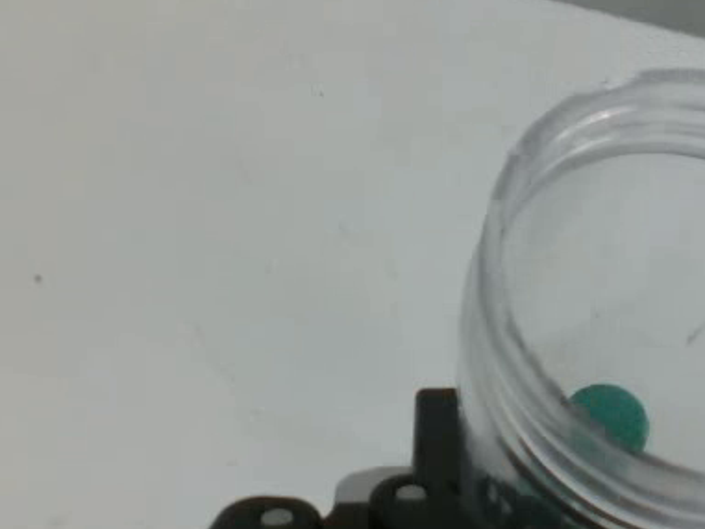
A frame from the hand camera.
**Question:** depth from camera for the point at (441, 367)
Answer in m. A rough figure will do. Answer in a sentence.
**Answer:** From where the picture was taken, the point at (441, 367) is about 0.56m away.

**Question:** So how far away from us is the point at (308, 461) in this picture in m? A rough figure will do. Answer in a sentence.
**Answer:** The distance between the camera and the point at (308, 461) comes out to 0.52m.

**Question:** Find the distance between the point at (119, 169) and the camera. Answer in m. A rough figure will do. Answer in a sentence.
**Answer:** The distance from the camera to the point at (119, 169) is 0.62m.

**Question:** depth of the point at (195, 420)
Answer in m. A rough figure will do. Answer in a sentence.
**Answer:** The camera is separated from the point at (195, 420) by 0.53m.

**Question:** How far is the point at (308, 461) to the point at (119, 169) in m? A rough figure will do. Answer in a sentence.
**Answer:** The straight-line distance between the point at (308, 461) and the point at (119, 169) is 0.20m.

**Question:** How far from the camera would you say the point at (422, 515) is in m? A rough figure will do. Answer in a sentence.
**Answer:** From the viewpoint of this photo, the point at (422, 515) is 0.14m away.

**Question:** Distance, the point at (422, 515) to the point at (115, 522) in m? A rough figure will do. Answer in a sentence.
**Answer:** A straight line from the point at (422, 515) to the point at (115, 522) would be 0.38m long.

